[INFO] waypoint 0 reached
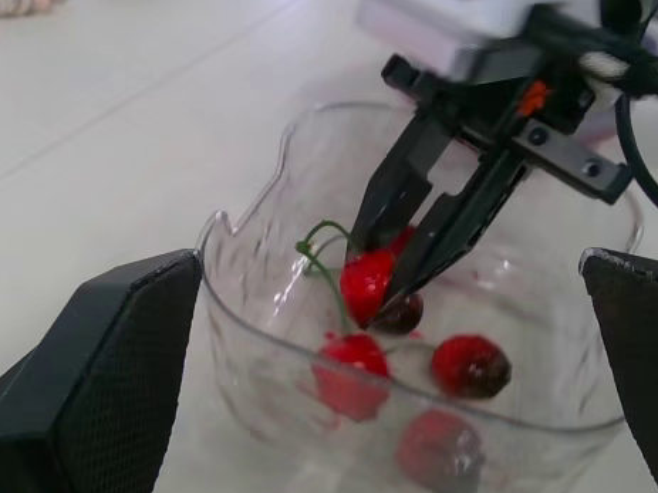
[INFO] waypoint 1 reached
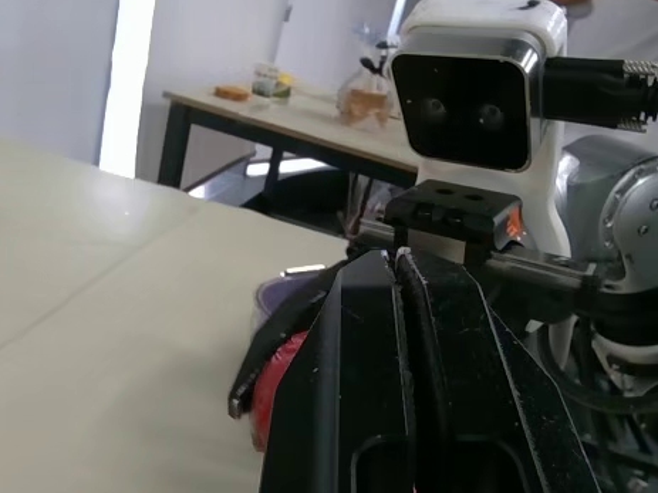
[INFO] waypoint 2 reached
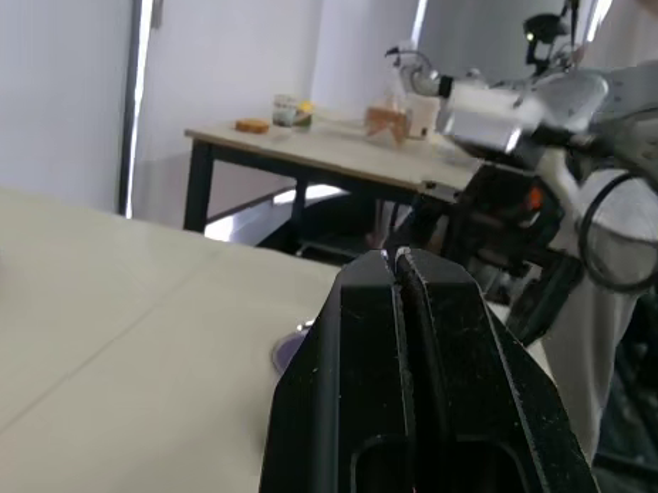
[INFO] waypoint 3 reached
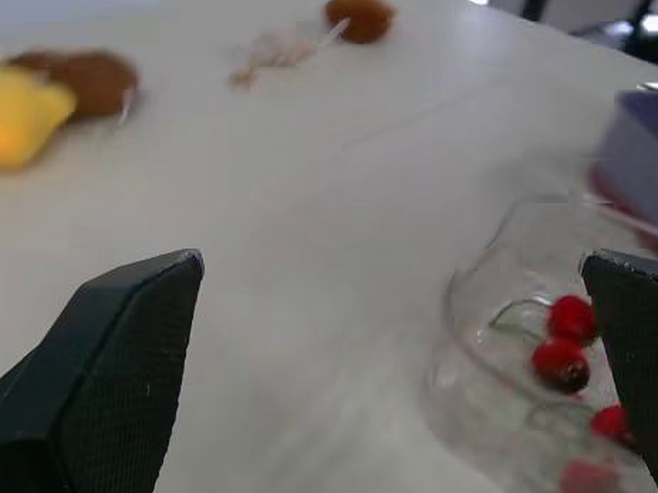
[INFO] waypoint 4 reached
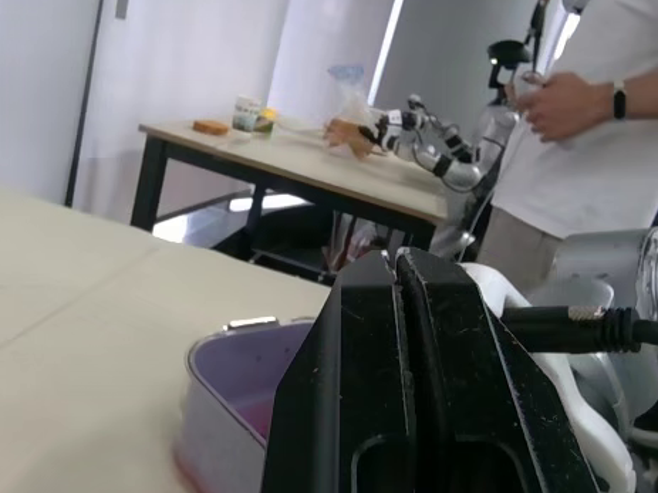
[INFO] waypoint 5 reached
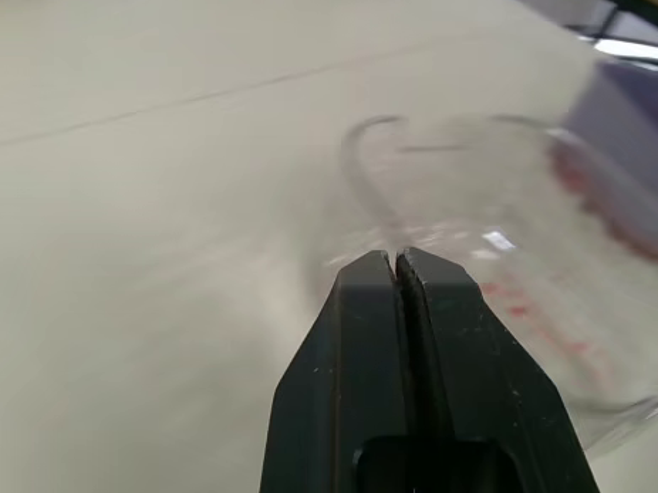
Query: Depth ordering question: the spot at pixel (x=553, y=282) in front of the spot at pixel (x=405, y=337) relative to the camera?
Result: no
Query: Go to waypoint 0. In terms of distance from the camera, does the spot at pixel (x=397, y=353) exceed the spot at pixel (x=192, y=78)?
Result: no
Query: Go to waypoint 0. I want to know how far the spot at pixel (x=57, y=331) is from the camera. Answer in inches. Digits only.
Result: 2.7
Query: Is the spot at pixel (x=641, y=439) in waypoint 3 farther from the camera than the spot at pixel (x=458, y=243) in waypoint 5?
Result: no
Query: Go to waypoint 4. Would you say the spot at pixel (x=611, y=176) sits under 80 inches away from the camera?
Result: yes
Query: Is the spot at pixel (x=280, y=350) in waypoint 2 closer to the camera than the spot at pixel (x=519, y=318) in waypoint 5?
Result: no
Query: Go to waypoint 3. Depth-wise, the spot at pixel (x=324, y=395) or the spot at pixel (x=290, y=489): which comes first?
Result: spot at pixel (x=290, y=489)
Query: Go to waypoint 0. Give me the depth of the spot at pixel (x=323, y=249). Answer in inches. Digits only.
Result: 11.1
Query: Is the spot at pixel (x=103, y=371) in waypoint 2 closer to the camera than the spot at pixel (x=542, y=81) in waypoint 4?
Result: yes
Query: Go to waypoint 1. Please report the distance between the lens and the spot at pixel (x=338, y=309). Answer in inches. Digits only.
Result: 2.8
